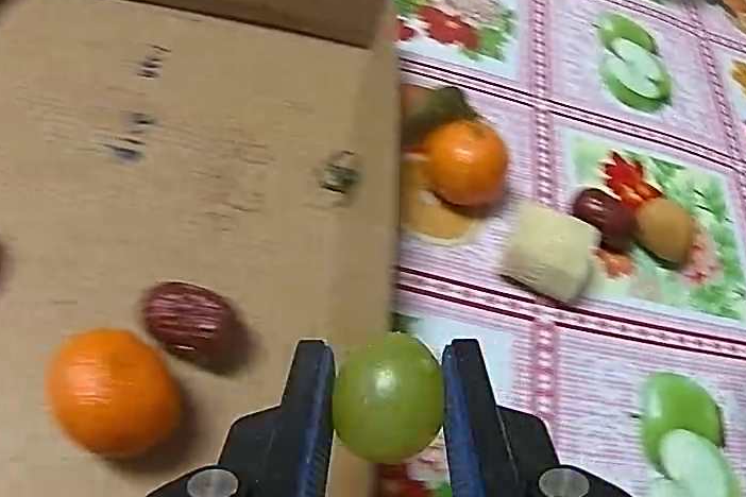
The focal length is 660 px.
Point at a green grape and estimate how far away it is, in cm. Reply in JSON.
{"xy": [391, 378], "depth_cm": 11.0}
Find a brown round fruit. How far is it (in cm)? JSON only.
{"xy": [609, 216], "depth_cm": 26.3}
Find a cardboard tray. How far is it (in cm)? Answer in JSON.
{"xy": [137, 110], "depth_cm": 25.4}
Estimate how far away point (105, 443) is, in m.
0.150
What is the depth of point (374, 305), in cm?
19.0
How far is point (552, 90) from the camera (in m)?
0.331
